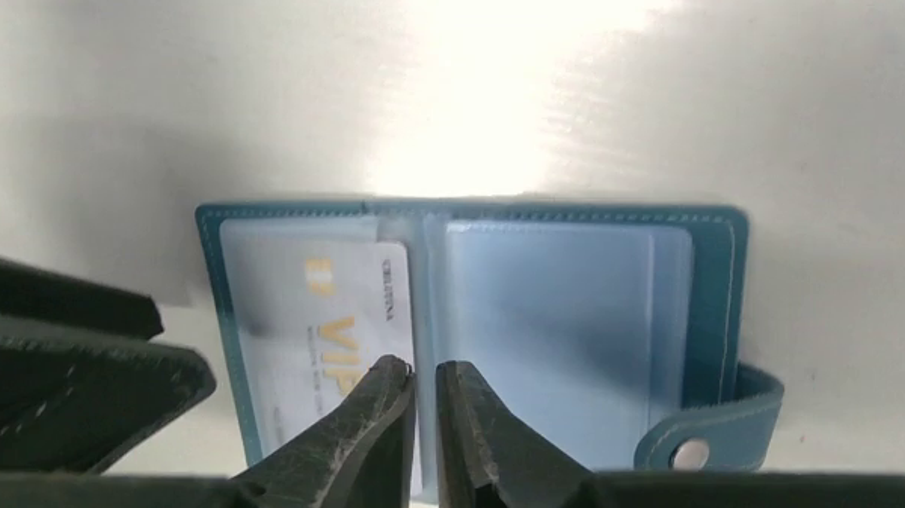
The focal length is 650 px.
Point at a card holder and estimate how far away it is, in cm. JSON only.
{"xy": [578, 296], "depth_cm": 17.3}
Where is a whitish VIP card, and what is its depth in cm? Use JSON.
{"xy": [320, 291], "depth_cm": 19.7}
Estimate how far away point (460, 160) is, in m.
0.179
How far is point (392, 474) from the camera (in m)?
0.111
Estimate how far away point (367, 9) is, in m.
0.173
